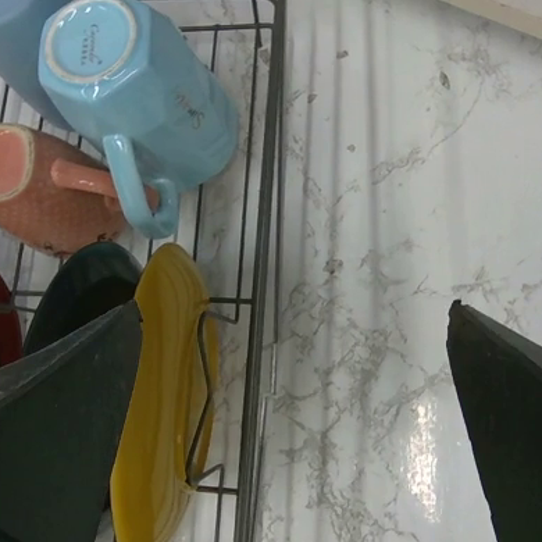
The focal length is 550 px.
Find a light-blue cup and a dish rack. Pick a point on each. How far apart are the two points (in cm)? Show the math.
Light-blue cup: pixel (121, 74), depth ≈ 24.9 cm
Dish rack: pixel (232, 20), depth ≈ 40.4 cm
Difference in the image plane ≈ 9.4 cm
Depth difference = 40.4 - 24.9 = 15.5 cm
Distance = √(difference in the image plane² + depth difference²) = √(9.4² + 15.5²) = 18.1 cm
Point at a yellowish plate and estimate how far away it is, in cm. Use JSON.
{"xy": [152, 492], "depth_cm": 21.3}
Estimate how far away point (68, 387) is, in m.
0.103
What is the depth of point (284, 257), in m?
0.358
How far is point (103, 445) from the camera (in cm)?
12.1
